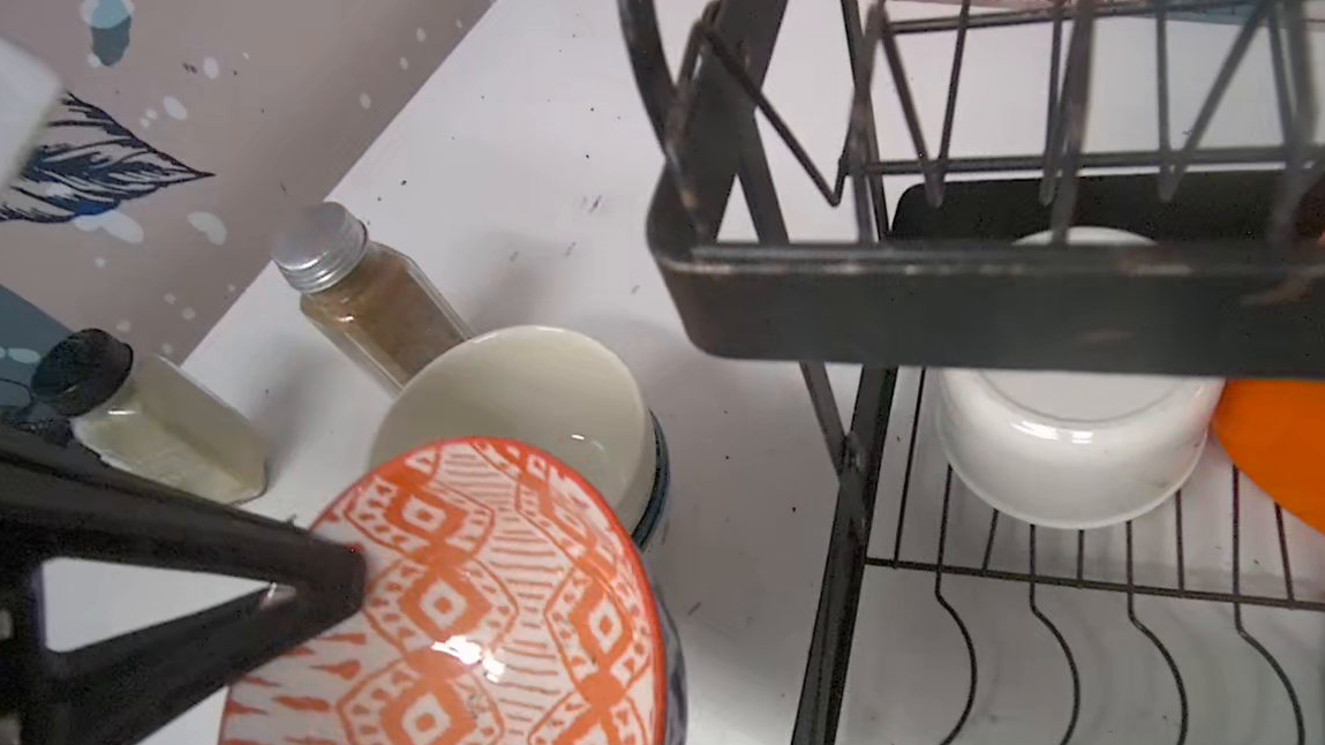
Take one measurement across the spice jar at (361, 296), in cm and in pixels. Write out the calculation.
Real span ≈ 5.3 cm
Edge pixels: (324, 334), (404, 254)
Span in pixels = √((404 - 324)² + (334 - 254)²) = 113 px
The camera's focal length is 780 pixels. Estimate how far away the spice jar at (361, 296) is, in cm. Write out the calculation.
Depth = focal length · real span / span in pixels = 780 · 5.3 / 113 = 36.6 cm
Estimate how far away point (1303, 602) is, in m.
0.28
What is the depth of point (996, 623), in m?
0.32
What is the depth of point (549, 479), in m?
0.18
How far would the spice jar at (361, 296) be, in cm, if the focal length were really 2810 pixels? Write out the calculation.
Depth = focal length · real span / span in pixels = 2810 · 5.3 / 113 = 131.8 cm
